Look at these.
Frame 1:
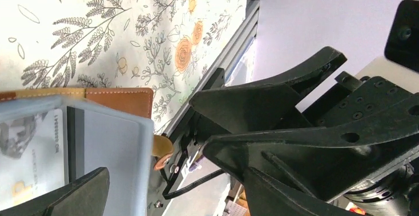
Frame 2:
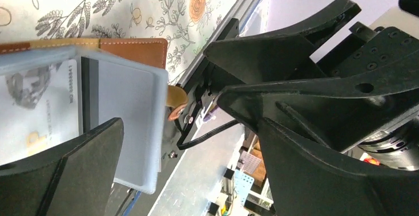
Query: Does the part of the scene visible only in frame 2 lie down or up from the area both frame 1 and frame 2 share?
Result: down
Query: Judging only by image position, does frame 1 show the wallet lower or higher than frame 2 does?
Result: lower
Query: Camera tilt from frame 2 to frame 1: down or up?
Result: up
